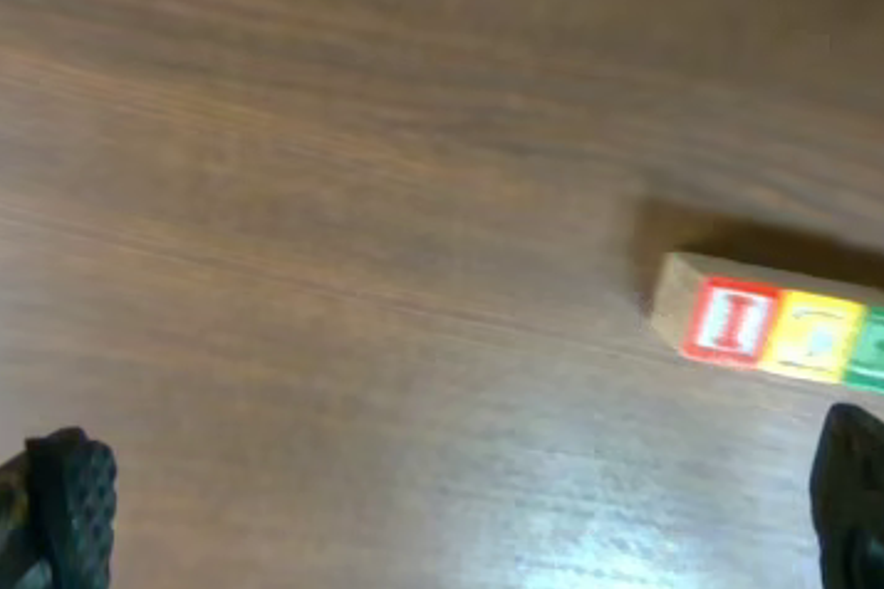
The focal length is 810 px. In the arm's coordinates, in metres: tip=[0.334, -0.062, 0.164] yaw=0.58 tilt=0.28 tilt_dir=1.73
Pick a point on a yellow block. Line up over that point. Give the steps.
Yellow block: at (818, 320)
Where the gripper would land: (372, 177)
Gap right in the picture ~ 0.147 m
Gap up in the picture ~ -0.046 m
Picture right, in the arm's axes = (cos(yaw), sin(yaw)) = (cos(0.58), sin(0.58)) = (0.836, 0.548)
Picture up, in the arm's axes = (-sin(yaw), cos(yaw)) = (-0.548, 0.836)
Move = gap right * picture right + gap up * picture up = 0.147 * (0.836, 0.548) + (-0.046) * (-0.548, 0.836) = (0.148, 0.042) m
Target = tip + move = (0.334, -0.062) + (0.148, 0.042) = (0.482, -0.020) m
Length of the move = sqrt(0.148**2 + 0.042**2) = 0.154 m
Lined up before moving (within 0.02 m)? 0.154 >= 0.02, so no
